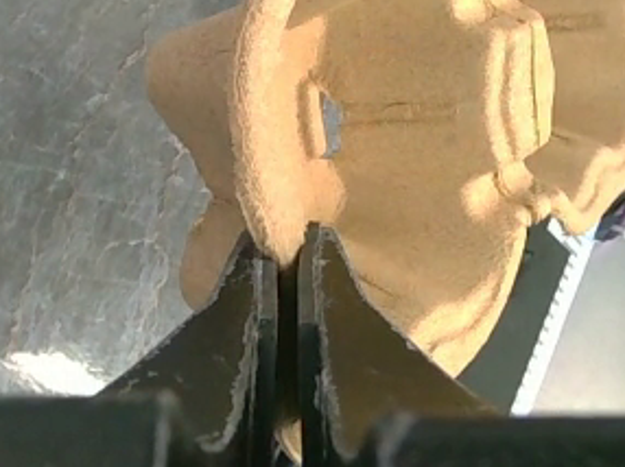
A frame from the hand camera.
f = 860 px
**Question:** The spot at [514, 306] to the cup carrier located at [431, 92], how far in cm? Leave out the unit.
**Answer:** 38.1

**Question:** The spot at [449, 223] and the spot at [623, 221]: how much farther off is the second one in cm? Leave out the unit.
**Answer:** 43.0

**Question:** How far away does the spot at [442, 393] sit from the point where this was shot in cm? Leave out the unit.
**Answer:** 8.3

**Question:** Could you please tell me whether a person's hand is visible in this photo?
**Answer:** No, none is visible.

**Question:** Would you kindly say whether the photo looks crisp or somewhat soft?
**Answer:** Somewhat soft and blurry.

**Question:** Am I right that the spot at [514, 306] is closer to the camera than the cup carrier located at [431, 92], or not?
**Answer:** No.

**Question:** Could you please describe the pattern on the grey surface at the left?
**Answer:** It has a mottled, stone-like look with irregular pale veins running through it.

